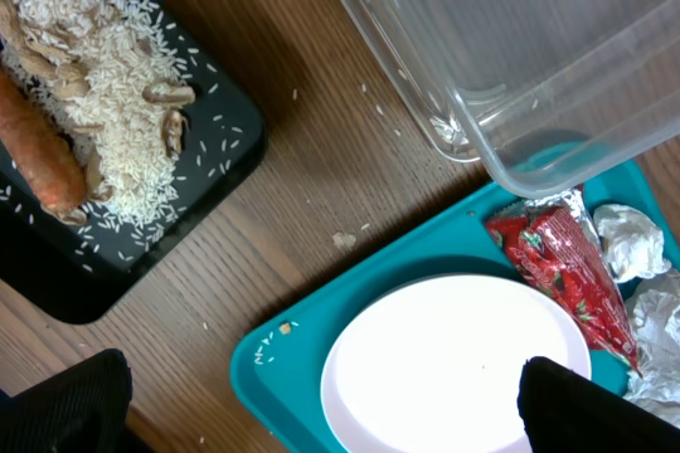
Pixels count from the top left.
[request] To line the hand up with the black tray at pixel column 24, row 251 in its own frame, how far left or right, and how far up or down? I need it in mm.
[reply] left by 198 millimetres, down by 59 millimetres
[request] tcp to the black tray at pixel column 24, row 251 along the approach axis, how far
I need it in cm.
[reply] 16.1 centimetres
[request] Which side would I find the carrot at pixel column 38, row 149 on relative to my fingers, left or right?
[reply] left
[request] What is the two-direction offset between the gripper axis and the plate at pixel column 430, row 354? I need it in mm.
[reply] right by 75 millimetres, down by 140 millimetres
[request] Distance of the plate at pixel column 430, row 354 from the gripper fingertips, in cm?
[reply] 22.2 centimetres
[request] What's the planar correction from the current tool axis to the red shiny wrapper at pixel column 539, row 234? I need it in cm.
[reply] right by 12.5 centimetres, down by 3.6 centimetres
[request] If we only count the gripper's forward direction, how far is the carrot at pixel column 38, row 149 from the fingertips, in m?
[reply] 0.149 metres
